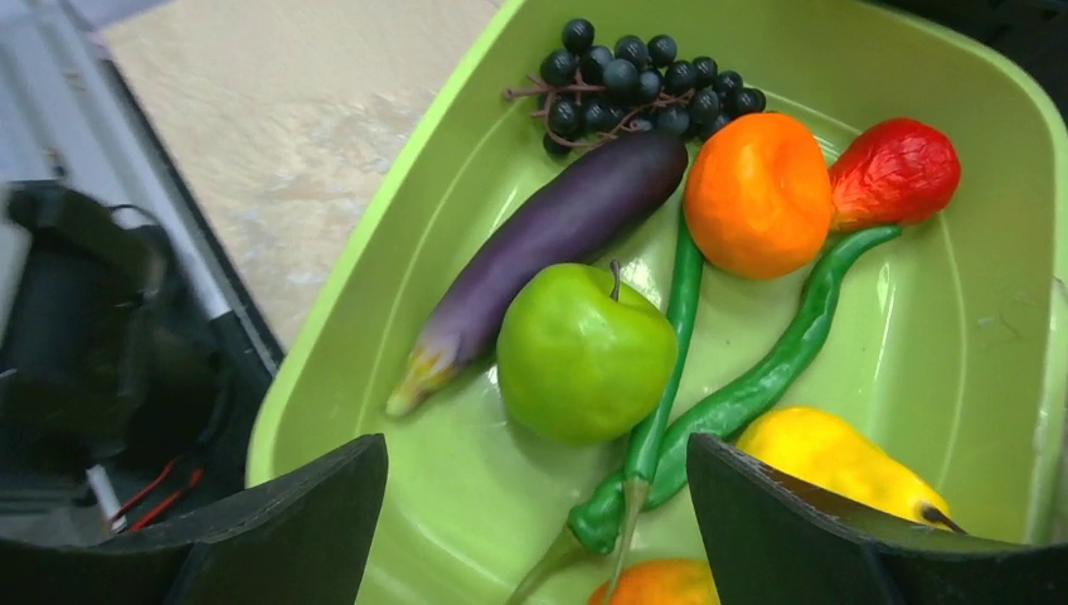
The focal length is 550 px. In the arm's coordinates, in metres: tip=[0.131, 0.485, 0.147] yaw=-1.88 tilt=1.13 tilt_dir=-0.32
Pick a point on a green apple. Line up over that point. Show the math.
Green apple: at (587, 352)
Going straight down, the gripper lands at: (531, 486)
Offset right in the image ≈ 0.021 m
Offset up in the image ≈ 0.043 m
Image right, in the arm's axes = (cos(yaw), sin(yaw)) = (cos(-1.88), sin(-1.88)) = (-0.304, -0.953)
Image up, in the arm's axes = (-sin(yaw), cos(yaw)) = (0.953, -0.304)
Move = offset right × image right + offset up × image up = 0.021 × (-0.304, -0.953) + 0.043 × (0.953, -0.304) = (0.035, -0.033) m
New position = tip + move = (0.131, 0.485) + (0.035, -0.033) = (0.166, 0.452) m
Distance to move = √(0.035² + (-0.033)²) = 0.048 m
Lined up already (within 0.02 m)? 0.048 ≥ 0.02, so no
